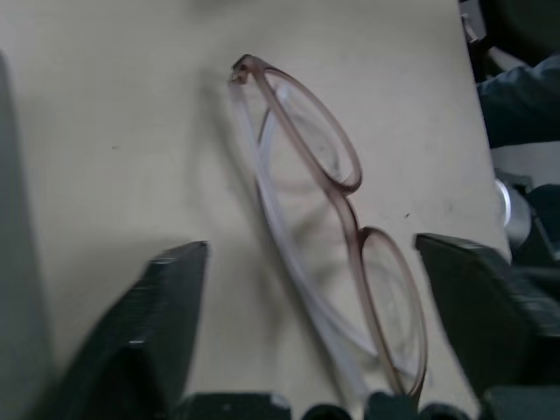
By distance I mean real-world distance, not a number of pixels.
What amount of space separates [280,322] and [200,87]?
96 millimetres

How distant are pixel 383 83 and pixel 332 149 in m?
0.059

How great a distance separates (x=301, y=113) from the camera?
0.149m

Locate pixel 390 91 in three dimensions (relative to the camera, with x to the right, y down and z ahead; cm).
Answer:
(5.7, -6.3, 18.0)

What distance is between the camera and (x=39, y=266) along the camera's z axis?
0.094m

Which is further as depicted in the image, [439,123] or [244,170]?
[439,123]

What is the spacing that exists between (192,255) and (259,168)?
2.00 inches

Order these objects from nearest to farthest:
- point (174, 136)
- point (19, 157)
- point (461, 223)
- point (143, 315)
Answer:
point (143, 315) < point (19, 157) < point (174, 136) < point (461, 223)

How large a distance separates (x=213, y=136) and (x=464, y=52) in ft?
0.558

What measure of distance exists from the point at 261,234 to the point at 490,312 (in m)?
0.076

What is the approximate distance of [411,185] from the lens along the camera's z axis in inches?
6.41

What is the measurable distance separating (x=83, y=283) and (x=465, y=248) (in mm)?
100

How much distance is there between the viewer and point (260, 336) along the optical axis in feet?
0.371

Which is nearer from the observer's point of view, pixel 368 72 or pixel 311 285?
pixel 311 285

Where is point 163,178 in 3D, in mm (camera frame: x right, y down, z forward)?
(-41, -12, 122)

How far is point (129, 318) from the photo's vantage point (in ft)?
0.209

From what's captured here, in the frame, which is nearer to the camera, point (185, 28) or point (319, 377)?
point (319, 377)

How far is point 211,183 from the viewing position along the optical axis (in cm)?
12.7

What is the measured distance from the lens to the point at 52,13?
12.9 centimetres

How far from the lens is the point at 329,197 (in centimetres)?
14.0

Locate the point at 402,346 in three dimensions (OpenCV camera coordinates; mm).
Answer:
(46, 51, 130)

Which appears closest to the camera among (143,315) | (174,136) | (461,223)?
(143,315)

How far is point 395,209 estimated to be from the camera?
15.4 cm
